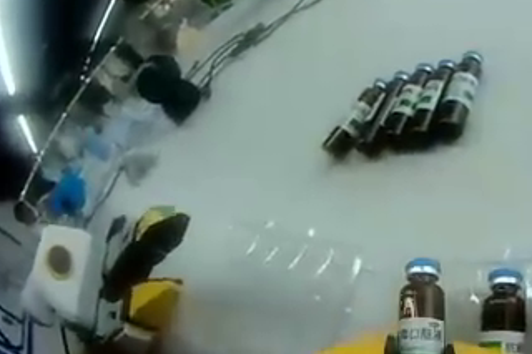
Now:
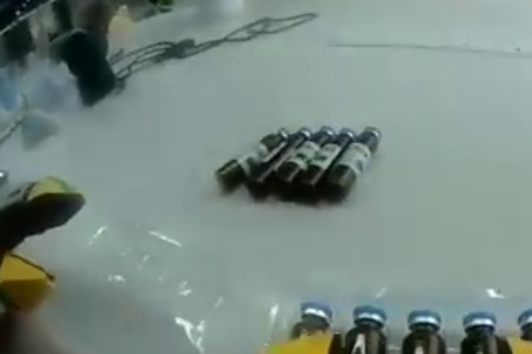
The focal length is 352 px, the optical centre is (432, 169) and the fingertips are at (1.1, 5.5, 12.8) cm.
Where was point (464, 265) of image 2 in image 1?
out of view
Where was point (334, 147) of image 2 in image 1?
[437, 83]
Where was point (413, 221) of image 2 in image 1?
out of view
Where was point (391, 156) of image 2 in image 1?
[499, 77]
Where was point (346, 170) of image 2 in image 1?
[455, 105]
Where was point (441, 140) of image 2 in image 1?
out of view
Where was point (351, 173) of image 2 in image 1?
[462, 107]
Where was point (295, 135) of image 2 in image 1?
[392, 82]
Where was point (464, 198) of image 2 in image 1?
out of view
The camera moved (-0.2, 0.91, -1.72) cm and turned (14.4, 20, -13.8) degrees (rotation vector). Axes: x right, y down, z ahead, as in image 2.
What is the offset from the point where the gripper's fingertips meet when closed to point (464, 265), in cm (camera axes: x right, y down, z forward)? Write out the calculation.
Match in image 1: out of view, so can't triangulate
Depth: about 18.3 cm
Right of the camera = (x - centre x) * depth / focal length = (464 - 432) * 18.3 / 352 = 1.7 cm
Down from the camera = (y - centre y) * depth / focal length = (265 - 169) * 18.3 / 352 = 5.0 cm
From the fingertips = (right, down, depth) - fingertips = (1.7, 5.0, 18.3) - (1.1, 5.5, 12.8) = (0.6, -0.5, 5.5) cm
Between the fingers? no
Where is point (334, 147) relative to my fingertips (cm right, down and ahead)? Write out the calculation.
Match in image 1: (437, 83)
Lens distortion: too large to triangulate
Depth: about 24.0 cm
Right of the camera: about -6.8 cm
Down from the camera: about -1.6 cm
From the fingertips = (right, down, depth) - fingertips = (-6.8, -1.6, 24.0) - (1.1, 5.5, 12.8) = (-7.9, -7.1, 11.2) cm
Between the fingers? no
